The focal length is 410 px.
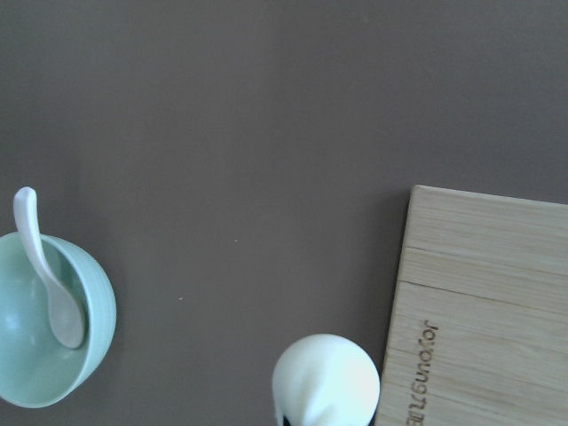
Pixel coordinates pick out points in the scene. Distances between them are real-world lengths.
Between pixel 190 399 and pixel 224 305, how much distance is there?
0.08m

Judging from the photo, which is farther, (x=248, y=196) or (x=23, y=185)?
(x=23, y=185)

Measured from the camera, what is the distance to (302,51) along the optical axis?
31.0 cm

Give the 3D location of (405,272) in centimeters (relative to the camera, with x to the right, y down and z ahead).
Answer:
(7.8, 3.9, 26.6)

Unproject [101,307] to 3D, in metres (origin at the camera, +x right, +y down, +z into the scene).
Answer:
(-0.138, 0.072, 0.308)

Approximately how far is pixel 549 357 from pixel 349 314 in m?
0.12

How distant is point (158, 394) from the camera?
1.127 feet

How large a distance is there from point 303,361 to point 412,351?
137 millimetres

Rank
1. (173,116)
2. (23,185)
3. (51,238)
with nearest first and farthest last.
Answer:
(51,238) → (173,116) → (23,185)

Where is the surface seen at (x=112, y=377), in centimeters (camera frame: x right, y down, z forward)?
(-15.1, 14.5, 35.8)

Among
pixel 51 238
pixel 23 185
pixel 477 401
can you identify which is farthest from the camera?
pixel 23 185

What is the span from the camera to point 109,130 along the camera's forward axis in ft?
1.19

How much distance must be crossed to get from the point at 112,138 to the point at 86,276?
12.8 cm

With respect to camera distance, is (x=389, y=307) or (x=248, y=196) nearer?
(x=389, y=307)

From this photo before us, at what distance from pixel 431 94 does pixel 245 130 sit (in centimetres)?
13.9

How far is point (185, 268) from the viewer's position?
0.34 m

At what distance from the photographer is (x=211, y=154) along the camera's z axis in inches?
13.08

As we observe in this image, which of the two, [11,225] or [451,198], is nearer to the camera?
[451,198]

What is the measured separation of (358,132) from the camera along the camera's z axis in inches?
11.63

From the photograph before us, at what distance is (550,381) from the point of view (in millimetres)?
239

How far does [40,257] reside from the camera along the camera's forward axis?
12.46 inches

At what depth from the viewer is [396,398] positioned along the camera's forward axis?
26.5 centimetres

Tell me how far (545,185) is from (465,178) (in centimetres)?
4.7
